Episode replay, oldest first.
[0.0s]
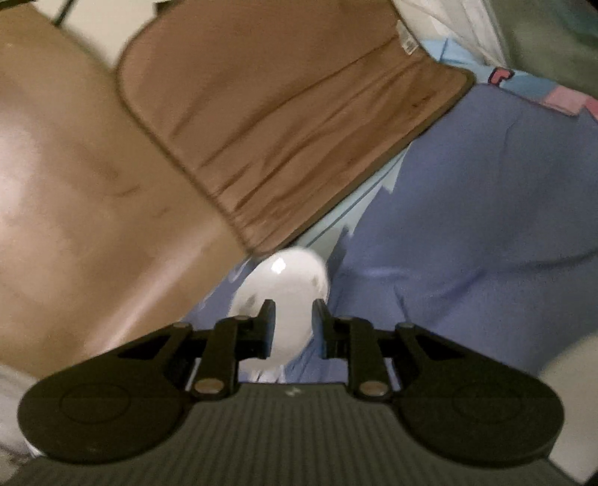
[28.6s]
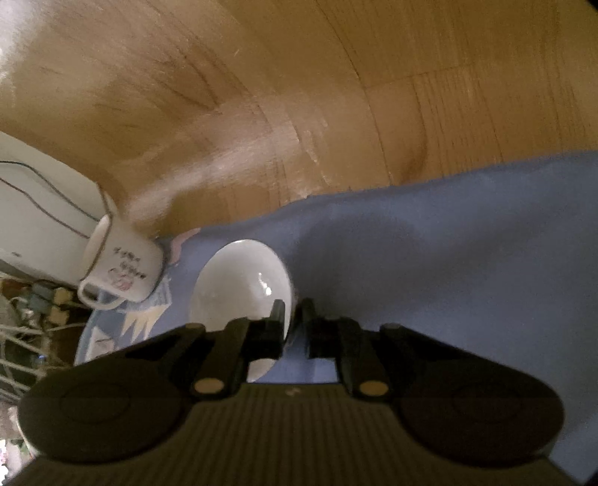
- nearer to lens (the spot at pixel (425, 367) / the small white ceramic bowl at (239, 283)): the spot at pixel (425, 367)
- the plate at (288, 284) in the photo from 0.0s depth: 25 centimetres
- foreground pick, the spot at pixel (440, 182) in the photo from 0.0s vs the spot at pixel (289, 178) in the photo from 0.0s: the spot at pixel (440, 182) in the photo from 0.0s
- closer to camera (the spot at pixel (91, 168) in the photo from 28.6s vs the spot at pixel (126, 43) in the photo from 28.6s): the spot at pixel (126, 43) in the photo from 28.6s
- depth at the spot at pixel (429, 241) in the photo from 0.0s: 18 centimetres
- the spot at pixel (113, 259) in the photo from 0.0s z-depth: 34 centimetres
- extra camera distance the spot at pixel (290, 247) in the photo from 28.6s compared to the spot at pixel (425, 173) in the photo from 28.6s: 3 centimetres
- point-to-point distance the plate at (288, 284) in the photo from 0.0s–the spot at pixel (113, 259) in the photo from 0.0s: 27 centimetres
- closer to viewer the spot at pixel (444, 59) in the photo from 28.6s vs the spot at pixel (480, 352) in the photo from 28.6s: the spot at pixel (480, 352) in the photo from 28.6s
